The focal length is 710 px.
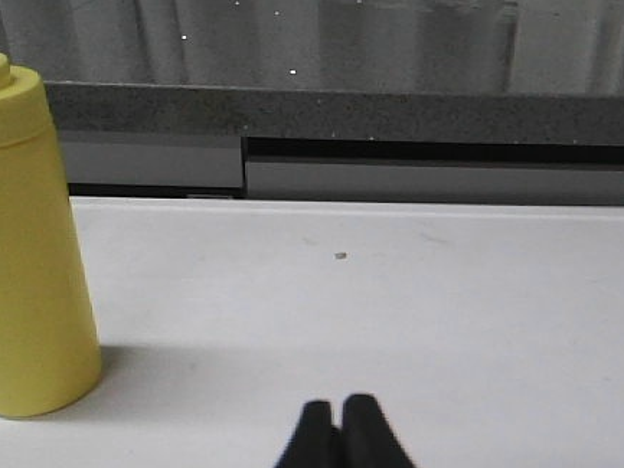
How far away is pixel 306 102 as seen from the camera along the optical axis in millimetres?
545

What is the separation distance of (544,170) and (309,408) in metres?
0.515

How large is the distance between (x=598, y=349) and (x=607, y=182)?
0.219 metres

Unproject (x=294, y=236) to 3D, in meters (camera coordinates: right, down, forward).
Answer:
(-0.013, 0.002, 0.533)

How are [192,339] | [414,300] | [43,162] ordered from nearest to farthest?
[43,162] → [192,339] → [414,300]

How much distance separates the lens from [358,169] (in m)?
0.588

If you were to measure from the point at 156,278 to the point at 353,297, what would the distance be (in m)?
0.134

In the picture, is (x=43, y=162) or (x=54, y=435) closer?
(x=43, y=162)

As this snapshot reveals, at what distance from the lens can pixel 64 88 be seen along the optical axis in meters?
0.554

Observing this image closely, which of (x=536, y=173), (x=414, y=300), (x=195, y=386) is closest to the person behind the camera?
(x=195, y=386)

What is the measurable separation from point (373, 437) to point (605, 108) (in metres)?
0.498

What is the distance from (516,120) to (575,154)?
0.074m

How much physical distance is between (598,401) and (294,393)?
159 mm

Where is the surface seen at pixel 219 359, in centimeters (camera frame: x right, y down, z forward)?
(-5.2, 7.1, 40.1)

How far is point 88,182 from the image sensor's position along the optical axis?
0.608m

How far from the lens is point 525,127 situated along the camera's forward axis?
542 mm

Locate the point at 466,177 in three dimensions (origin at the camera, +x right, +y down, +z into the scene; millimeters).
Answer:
(128, -46, 585)

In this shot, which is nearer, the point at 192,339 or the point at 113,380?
the point at 113,380

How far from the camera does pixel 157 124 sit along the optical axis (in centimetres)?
56.2

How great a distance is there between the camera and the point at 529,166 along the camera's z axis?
580 millimetres

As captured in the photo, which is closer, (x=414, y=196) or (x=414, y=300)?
(x=414, y=300)

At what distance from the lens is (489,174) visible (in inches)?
22.93

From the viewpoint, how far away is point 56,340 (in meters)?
0.350
